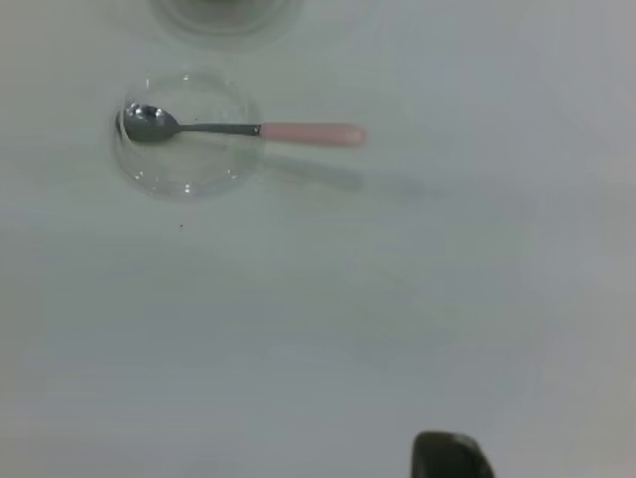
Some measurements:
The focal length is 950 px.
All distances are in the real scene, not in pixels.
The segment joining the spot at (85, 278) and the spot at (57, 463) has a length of 10.0 centimeters.
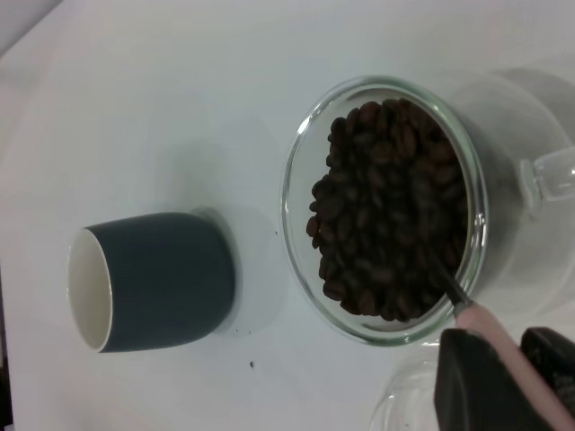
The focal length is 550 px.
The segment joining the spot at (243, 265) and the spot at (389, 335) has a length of 19.7 centimeters.
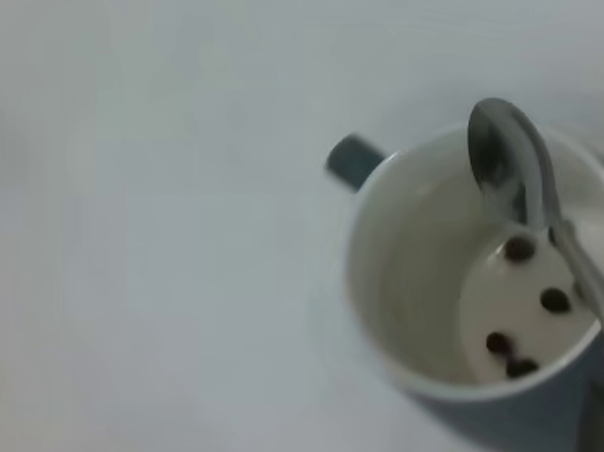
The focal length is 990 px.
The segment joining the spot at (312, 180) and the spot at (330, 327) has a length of 6.2 centimeters.
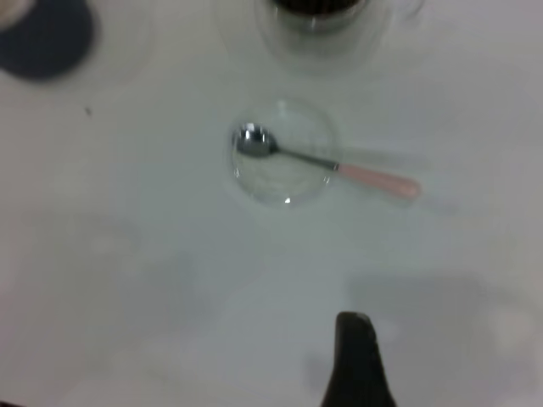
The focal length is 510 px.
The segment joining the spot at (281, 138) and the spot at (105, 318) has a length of 19.8 centimeters.
